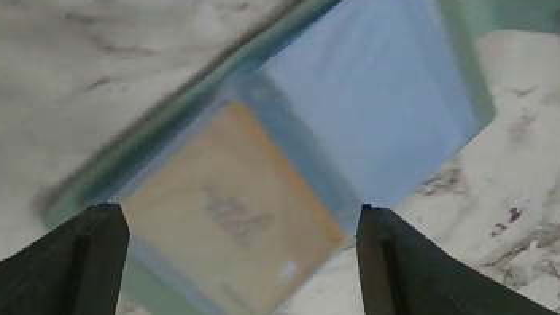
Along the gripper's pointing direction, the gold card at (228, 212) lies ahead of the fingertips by 3.9 centimetres.
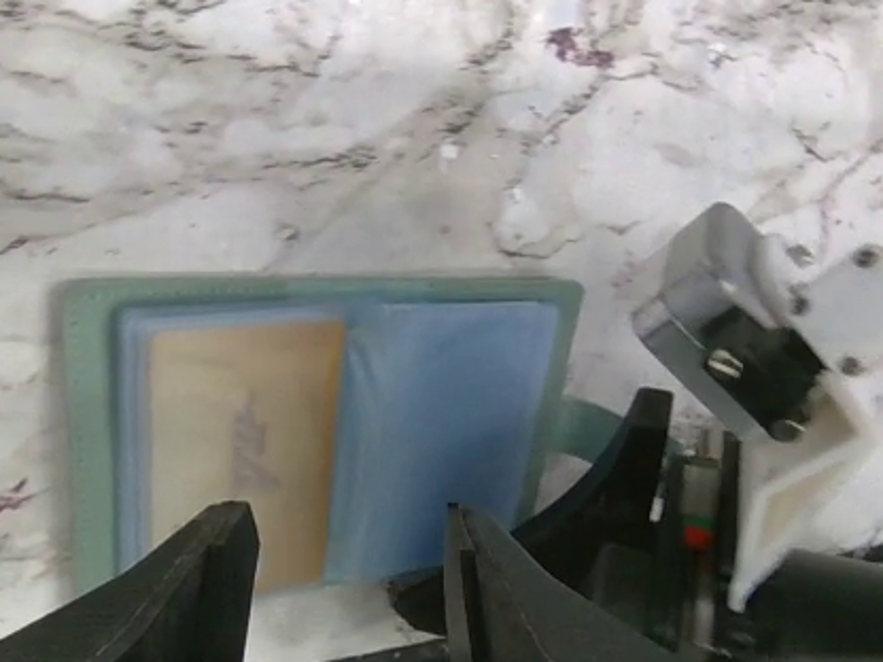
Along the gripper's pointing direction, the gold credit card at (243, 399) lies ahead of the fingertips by 7.4 centimetres.
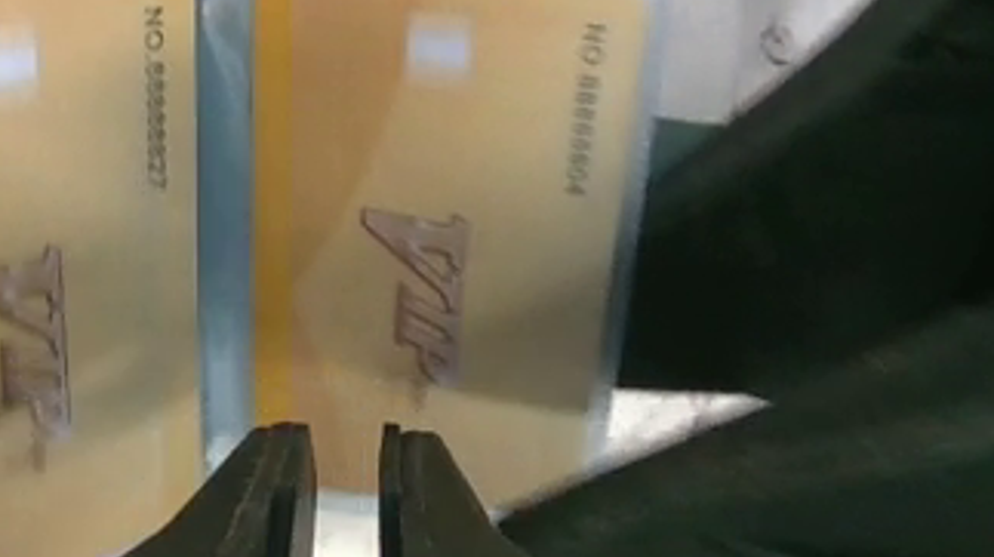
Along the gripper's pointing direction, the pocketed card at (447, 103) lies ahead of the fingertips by 5.2 centimetres.
